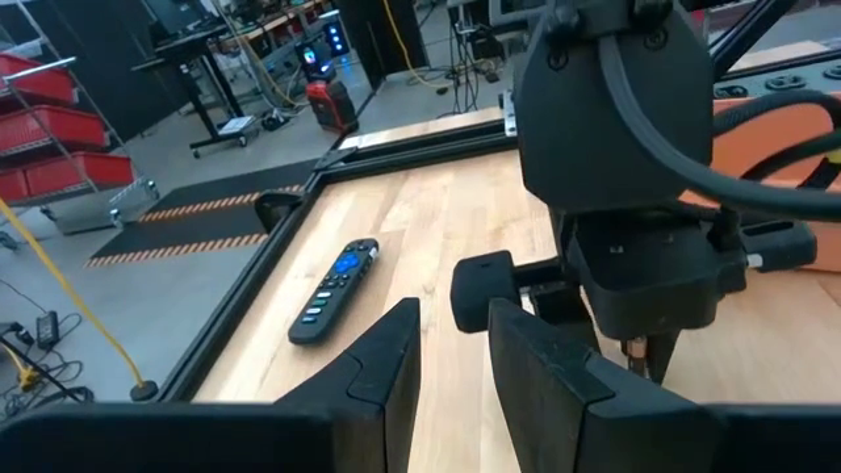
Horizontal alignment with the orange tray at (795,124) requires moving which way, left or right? right
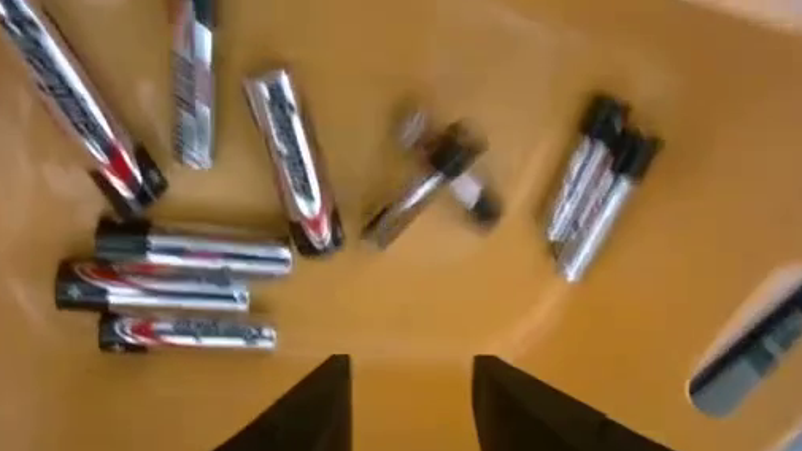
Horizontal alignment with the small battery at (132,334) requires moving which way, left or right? left
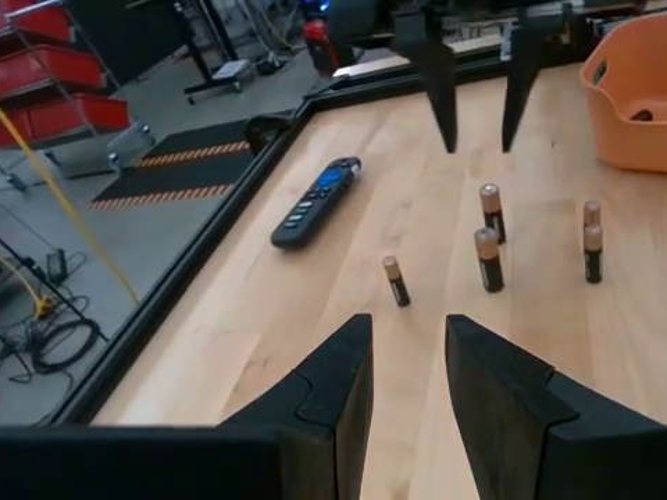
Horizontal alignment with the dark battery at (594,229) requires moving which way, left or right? right
